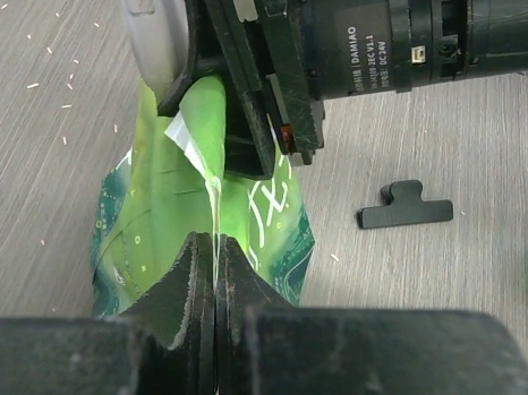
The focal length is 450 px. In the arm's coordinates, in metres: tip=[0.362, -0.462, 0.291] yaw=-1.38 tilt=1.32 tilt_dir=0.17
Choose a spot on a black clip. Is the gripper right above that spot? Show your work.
Black clip: at (405, 208)
Spot straight below the gripper: (194, 340)
Offset right in the image ~ 0.209 m
Offset up in the image ~ 0.126 m
Image right, in the arm's axes = (cos(yaw), sin(yaw)) = (cos(-1.38), sin(-1.38)) = (0.190, -0.982)
Image up, in the arm's axes = (-sin(yaw), cos(yaw)) = (0.982, 0.190)
Move = offset right * image right + offset up * image up = 0.209 * (0.190, -0.982) + 0.126 * (0.982, 0.190) = (0.163, -0.181) m
New position = tip + move = (0.362, -0.462) + (0.163, -0.181) = (0.525, -0.643) m
Length of the move = sqrt(0.163**2 + (-0.181)**2) = 0.244 m
Lined up (within 0.02 m)? 0.244 >= 0.02, so no
